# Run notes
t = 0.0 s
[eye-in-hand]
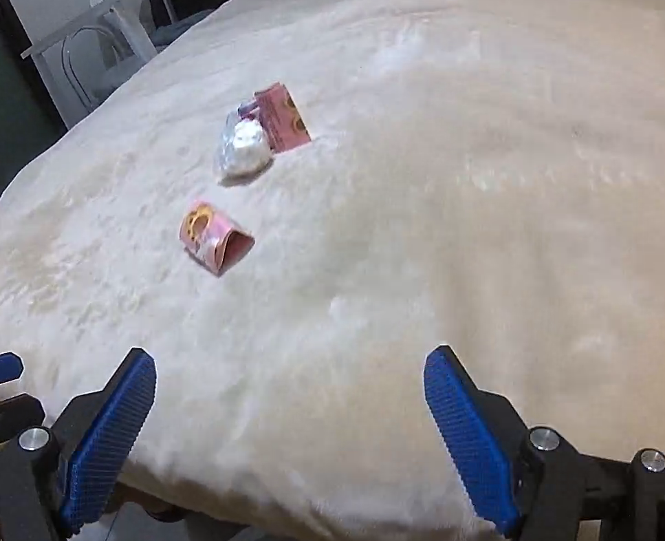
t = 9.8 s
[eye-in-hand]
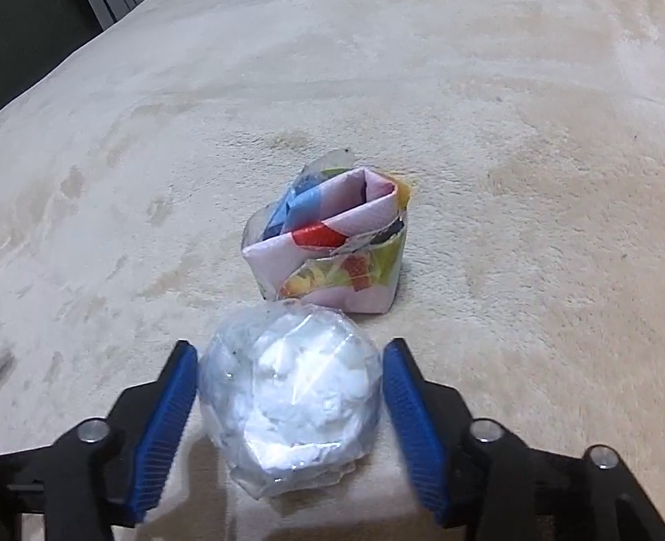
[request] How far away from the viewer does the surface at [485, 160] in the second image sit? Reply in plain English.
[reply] Depth: 6.1 in.
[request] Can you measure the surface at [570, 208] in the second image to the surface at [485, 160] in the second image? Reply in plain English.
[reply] 1.5 in or so.
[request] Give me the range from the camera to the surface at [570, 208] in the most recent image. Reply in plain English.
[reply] Somewhere near 5.3 in.
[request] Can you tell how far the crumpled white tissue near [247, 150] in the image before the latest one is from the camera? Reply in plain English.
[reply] Roughly 13.7 in from the viewpoint.
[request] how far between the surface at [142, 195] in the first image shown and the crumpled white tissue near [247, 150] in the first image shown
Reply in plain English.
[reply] That's roughly 6.1 in.
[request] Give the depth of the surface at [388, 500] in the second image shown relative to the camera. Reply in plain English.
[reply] That's 4.0 in.
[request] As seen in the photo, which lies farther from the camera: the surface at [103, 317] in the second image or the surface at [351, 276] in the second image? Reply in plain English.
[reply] The surface at [103, 317] in the second image is deeper.
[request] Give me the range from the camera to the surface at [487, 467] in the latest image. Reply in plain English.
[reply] It's 2.8 in away.
